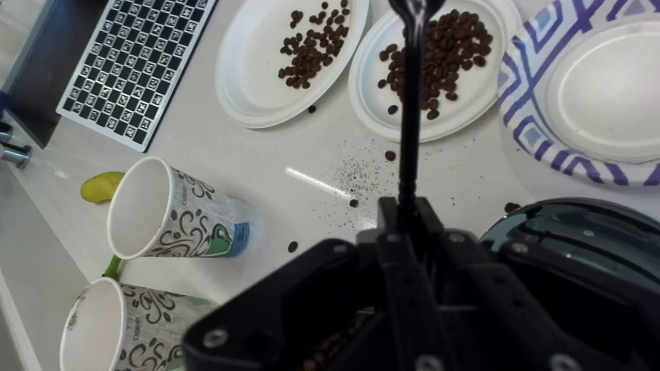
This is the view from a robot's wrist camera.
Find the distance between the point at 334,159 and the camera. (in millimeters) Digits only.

359

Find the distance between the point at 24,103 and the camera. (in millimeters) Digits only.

914

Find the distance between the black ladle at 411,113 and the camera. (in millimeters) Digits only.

143

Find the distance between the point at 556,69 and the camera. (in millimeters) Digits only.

269

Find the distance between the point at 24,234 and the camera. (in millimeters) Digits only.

579

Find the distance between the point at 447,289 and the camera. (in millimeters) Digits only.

120

